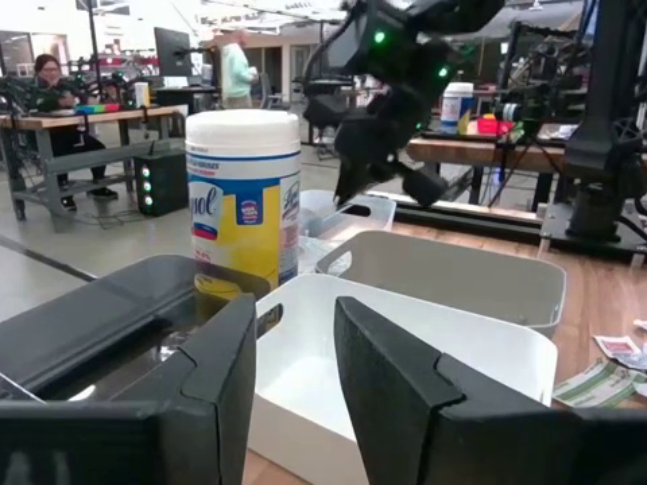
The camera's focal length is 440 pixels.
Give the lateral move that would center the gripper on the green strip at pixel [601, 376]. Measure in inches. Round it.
Right: 11 in.
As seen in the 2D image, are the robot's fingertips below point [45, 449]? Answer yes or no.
No.
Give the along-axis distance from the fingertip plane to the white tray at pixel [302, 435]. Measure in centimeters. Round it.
11 cm.
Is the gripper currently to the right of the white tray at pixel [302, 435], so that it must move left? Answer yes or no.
No.
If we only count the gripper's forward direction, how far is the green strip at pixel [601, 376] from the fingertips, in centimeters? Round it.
21 cm.
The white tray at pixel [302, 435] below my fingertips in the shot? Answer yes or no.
Yes.
